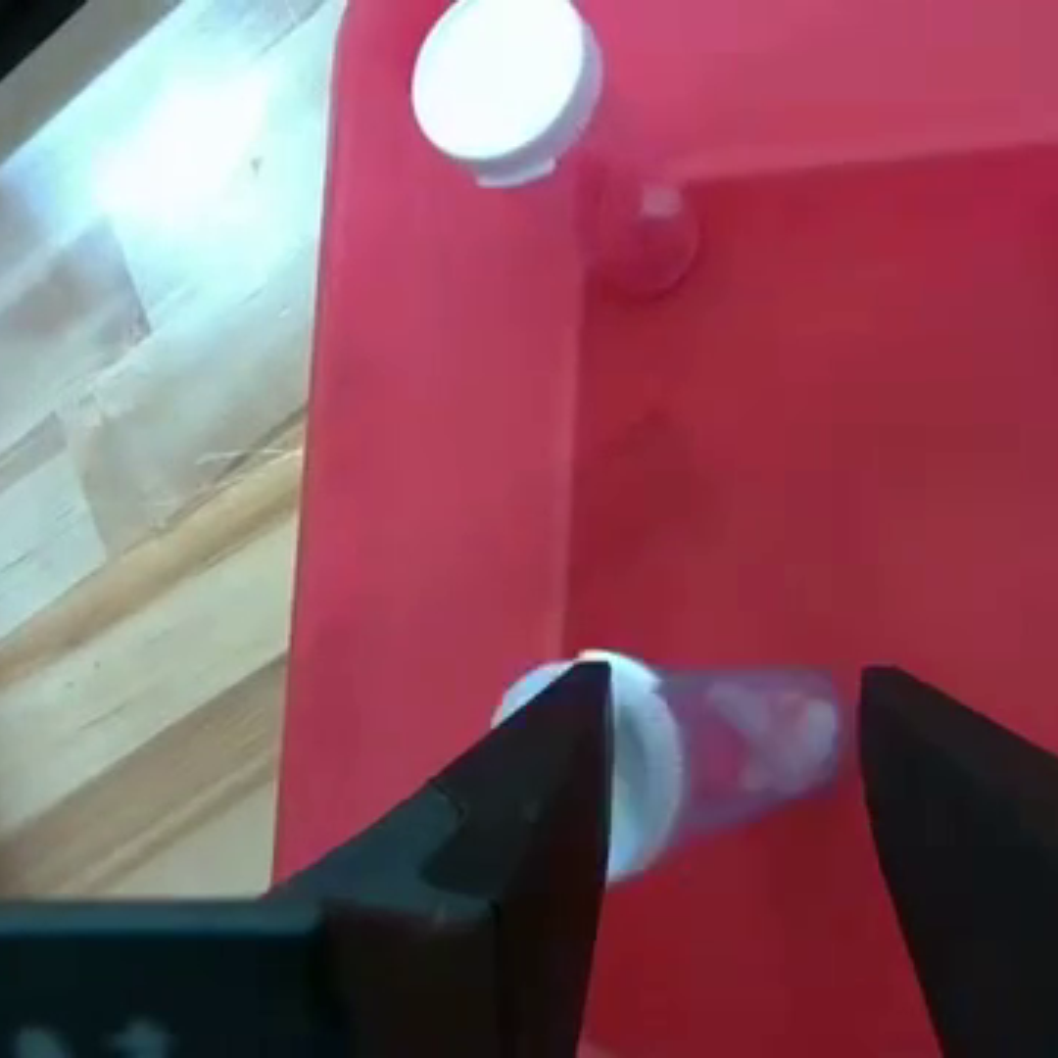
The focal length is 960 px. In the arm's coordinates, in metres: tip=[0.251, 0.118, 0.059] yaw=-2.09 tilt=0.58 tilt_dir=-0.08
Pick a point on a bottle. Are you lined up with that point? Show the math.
Bottle: pixel (689, 762)
Spot straight below the gripper: (772, 703)
Gap right in the picture ~ -0.005 m
Gap up in the picture ~ -0.006 m
Picture right, in the arm's axes = (cos(yaw), sin(yaw)) = (cos(-2.09), sin(-2.09)) = (-0.496, -0.868)
Picture up, in the arm's axes = (-sin(yaw), cos(yaw)) = (0.868, -0.496)
Move = gap right * picture right + gap up * picture up = -0.005 * (-0.496, -0.868) + (-0.006) * (0.868, -0.496) = (-0.003, 0.007) m
Target = tip + move = (0.251, 0.118) + (-0.003, 0.007) = (0.248, 0.125) m
Length of the move = sqrt((-0.003)**2 + 0.007**2) = 0.008 m
Lined up (within 0.02 m)? 0.008 < 0.02, so yes
